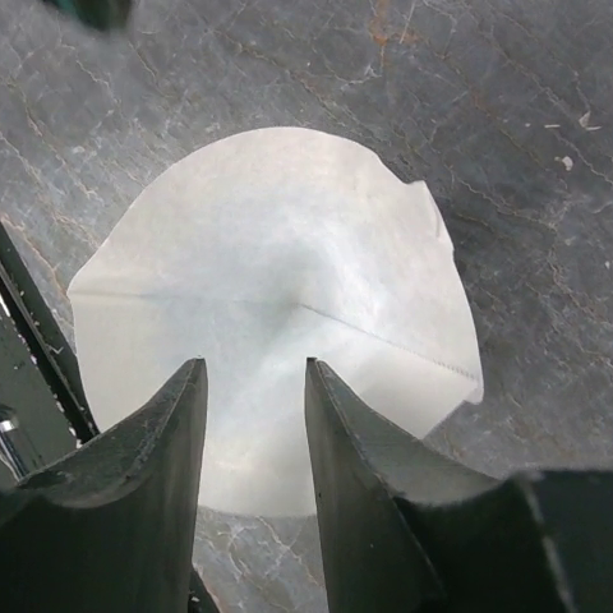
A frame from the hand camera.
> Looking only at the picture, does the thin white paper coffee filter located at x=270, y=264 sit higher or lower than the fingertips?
higher
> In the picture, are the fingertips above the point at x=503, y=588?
yes
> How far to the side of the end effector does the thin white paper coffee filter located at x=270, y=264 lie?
right by 0.2 inches
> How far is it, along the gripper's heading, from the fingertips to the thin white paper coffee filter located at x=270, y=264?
1.7 inches
